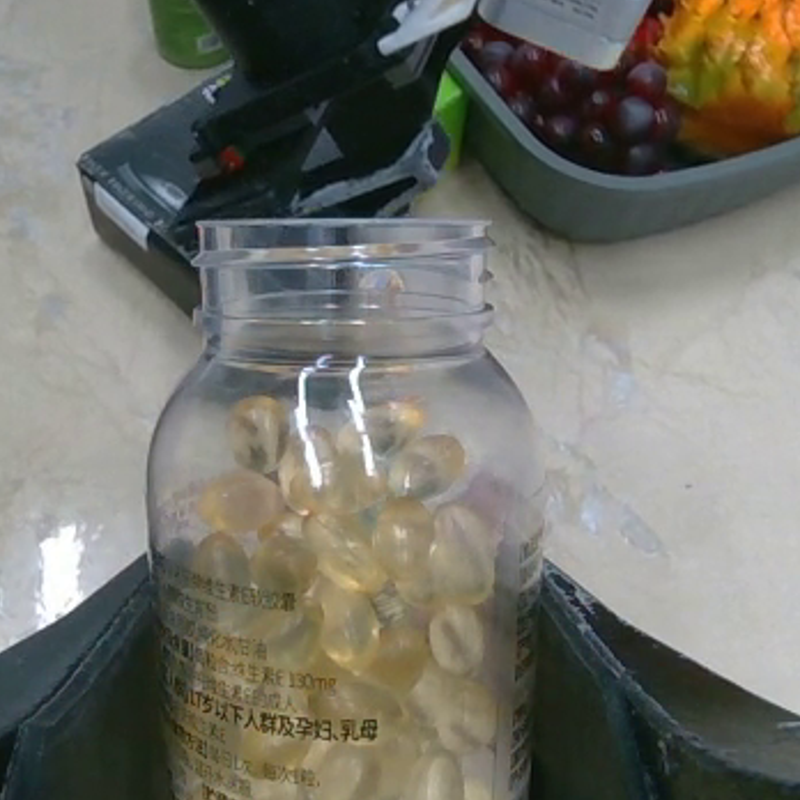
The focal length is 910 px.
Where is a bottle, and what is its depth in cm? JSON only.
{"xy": [348, 470], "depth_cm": 9.9}
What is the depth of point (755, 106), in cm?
44.4
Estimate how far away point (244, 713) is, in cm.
10.2
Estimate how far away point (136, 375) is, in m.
0.438
